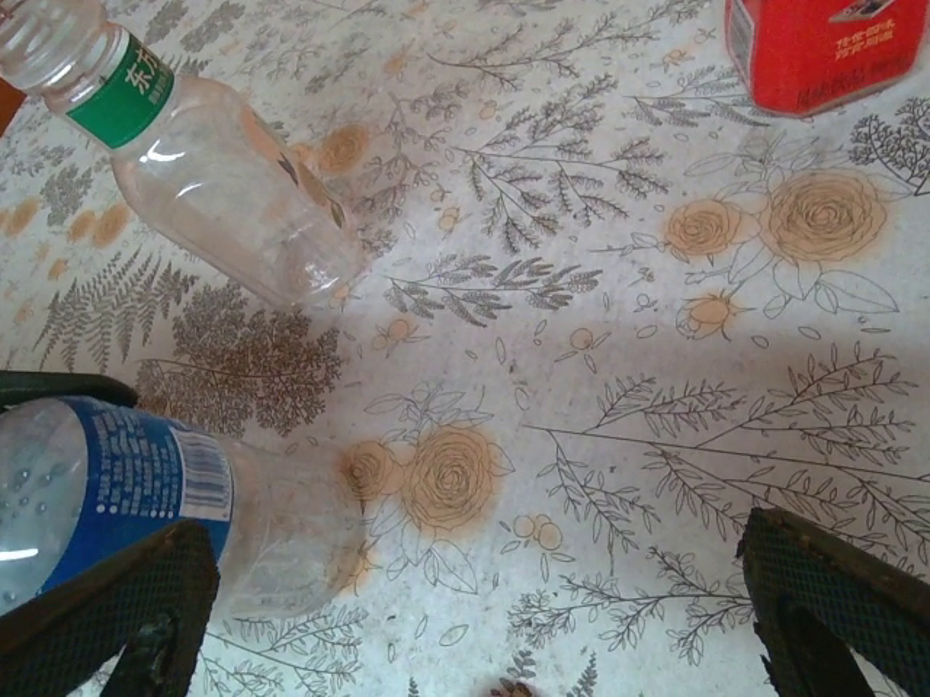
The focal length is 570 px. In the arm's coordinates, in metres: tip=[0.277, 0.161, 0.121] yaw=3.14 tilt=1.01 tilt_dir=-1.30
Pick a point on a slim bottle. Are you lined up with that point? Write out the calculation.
Slim bottle: pixel (218, 159)
Going straight down, the gripper lands at: (616, 593)
Gap right in the image ~ -0.115 m
Gap up in the image ~ 0.156 m
Image right, in the arm's axes = (cos(yaw), sin(yaw)) = (cos(3.14), sin(3.14)) = (-1.000, 0.002)
Image up, in the arm's axes = (-sin(yaw), cos(yaw)) = (-0.002, -1.000)
Move = gap right * image right + gap up * image up = -0.115 * (-1.000, 0.002) + 0.156 * (-0.002, -1.000) = (0.115, -0.156) m
Goal = tip + move = (0.277, 0.161) + (0.115, -0.156) = (0.392, 0.005) m
Length of the move = sqrt(0.115**2 + (-0.156)**2) = 0.194 m
Lined up (within 0.02 m)? 0.194 >= 0.02, so no
